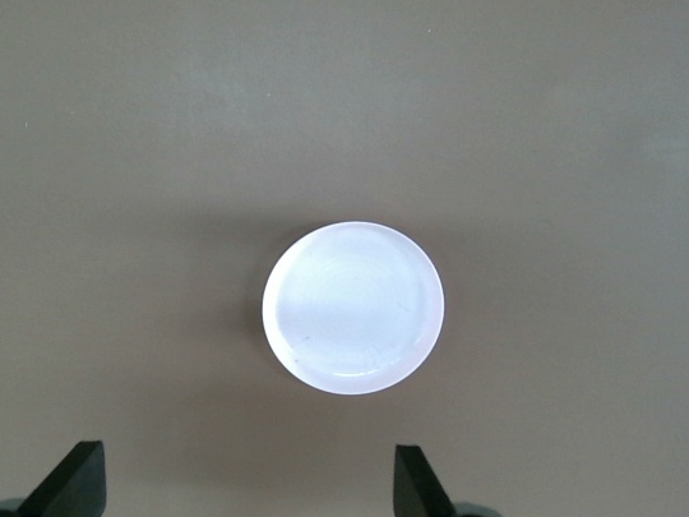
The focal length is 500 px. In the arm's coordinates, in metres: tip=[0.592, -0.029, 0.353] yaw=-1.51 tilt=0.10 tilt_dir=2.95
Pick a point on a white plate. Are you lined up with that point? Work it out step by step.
White plate: at (352, 294)
Spot straight below the gripper: (280, 264)
Offset right in the picture ≈ 0.074 m
Offset up in the picture ≈ -0.037 m
Picture right, in the arm's axes = (cos(yaw), sin(yaw)) = (cos(-1.51), sin(-1.51)) = (0.061, -0.998)
Picture up, in the arm's axes = (-sin(yaw), cos(yaw)) = (0.998, 0.061)
Move = offset right * picture right + offset up * picture up = 0.074 * (0.061, -0.998) + (-0.037) * (0.998, 0.061) = (-0.032, -0.076) m
Goal = tip + move = (0.592, -0.029) + (-0.032, -0.076) = (0.560, -0.105) m
Length of the move = sqrt((-0.032)^2 + (-0.076)^2) = 0.082 m
Lined up (within 0.02 m)? 0.082 >= 0.02, so no
